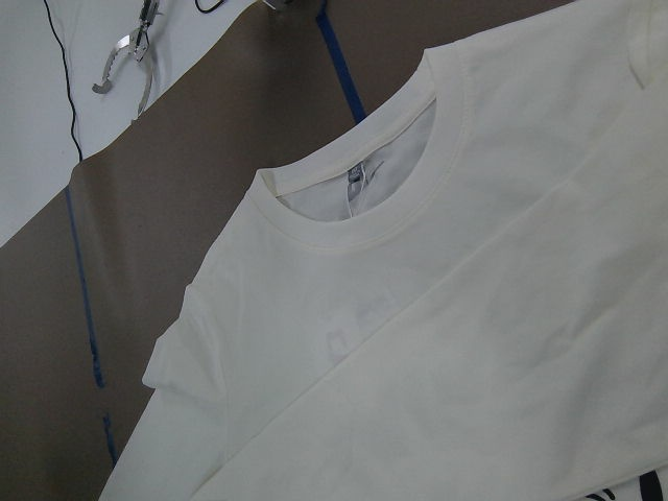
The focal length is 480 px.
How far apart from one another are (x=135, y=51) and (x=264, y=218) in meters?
0.44

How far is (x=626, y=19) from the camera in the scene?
27.5 cm

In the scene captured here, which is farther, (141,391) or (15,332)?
(15,332)

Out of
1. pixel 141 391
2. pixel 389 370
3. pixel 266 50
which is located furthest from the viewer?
pixel 141 391

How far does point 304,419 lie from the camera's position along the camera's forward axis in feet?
1.23

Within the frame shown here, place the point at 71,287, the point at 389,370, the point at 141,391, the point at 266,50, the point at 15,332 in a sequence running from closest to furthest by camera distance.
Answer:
1. the point at 389,370
2. the point at 266,50
3. the point at 141,391
4. the point at 71,287
5. the point at 15,332

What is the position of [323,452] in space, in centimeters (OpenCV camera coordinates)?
(-0.9, 15.3, 36.2)

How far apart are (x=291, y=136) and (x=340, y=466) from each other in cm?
26.3

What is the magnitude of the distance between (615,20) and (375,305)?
230 millimetres

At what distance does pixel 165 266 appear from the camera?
0.48 m

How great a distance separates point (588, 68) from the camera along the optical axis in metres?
0.28

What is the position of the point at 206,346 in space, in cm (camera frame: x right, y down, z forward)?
(-11.7, 8.8, 43.6)

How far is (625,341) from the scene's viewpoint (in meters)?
0.26

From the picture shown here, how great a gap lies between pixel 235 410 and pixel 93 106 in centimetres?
60.5

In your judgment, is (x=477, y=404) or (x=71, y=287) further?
(x=71, y=287)

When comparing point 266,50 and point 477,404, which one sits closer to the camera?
point 477,404

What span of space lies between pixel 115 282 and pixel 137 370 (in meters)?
0.10

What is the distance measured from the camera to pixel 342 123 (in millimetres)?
379

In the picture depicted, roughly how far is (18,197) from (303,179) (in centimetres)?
76.4

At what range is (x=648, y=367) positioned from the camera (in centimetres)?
25.1

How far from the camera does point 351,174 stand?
0.37m

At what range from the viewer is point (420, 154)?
0.34m

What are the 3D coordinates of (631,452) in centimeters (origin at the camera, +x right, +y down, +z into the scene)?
(15.6, 10.7, 25.3)
